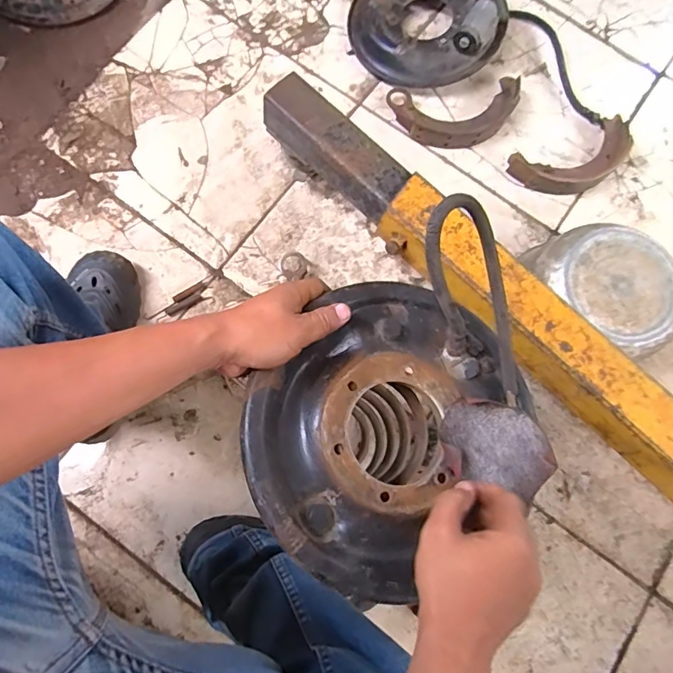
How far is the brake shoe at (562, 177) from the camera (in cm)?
82.4
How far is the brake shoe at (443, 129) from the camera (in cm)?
84.4
